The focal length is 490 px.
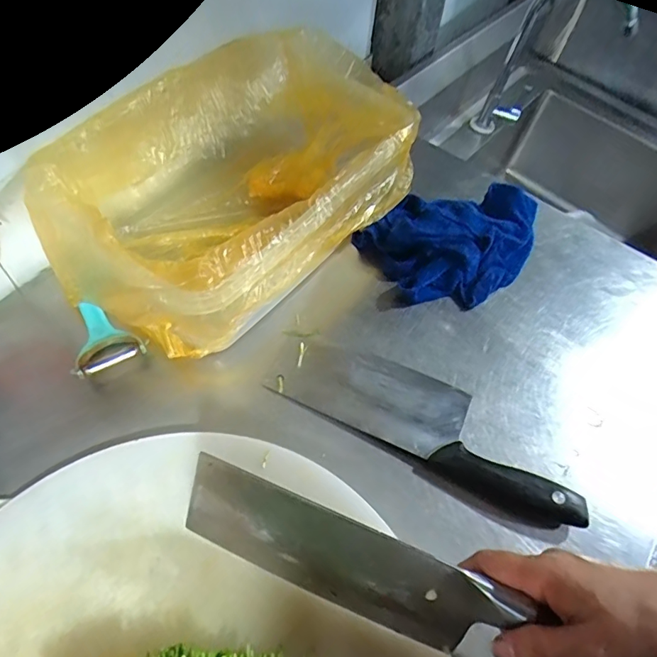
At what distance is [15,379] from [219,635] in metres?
0.346

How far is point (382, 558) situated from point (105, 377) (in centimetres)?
29.7

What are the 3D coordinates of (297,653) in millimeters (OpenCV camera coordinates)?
(-20, 216, 322)

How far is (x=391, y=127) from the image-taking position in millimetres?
495

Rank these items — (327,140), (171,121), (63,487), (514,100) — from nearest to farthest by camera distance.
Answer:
(63,487) < (171,121) < (327,140) < (514,100)

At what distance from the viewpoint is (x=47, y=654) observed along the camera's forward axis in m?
0.314

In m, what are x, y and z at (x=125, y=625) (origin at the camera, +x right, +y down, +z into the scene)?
(-0.135, 0.198, 0.325)

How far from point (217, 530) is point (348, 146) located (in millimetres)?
409

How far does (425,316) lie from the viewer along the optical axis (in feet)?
1.649

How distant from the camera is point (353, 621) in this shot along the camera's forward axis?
0.334 m

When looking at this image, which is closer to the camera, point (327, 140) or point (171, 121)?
point (171, 121)

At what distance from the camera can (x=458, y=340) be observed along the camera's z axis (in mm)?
491

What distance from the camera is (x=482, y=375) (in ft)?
1.548

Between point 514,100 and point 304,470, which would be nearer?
point 304,470

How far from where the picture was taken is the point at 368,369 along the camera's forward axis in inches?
18.25

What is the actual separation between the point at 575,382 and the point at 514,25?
2.047ft

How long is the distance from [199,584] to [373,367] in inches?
9.10

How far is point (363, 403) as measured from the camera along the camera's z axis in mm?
441

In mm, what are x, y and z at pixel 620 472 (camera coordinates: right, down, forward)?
(282, 140, 470)

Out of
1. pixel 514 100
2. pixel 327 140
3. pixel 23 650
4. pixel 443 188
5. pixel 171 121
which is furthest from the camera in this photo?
pixel 514 100

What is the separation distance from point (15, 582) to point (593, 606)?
1.192ft

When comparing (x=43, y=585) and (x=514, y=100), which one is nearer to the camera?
(x=43, y=585)

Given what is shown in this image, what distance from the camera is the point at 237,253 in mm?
371
